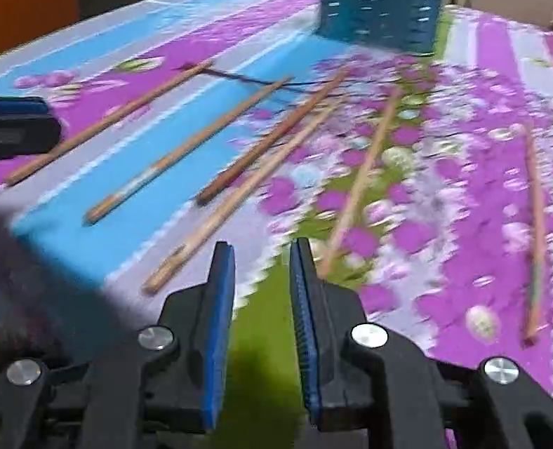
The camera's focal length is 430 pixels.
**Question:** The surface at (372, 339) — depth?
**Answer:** 7.9 cm, roughly.

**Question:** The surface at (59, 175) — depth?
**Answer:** 24.6 cm, roughly.

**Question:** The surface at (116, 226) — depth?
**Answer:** 21.5 cm, roughly.

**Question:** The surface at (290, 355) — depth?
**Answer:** 16.4 cm, roughly.

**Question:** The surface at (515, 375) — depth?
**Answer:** 6.5 cm, roughly.

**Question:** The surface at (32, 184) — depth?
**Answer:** 23.6 cm, roughly.

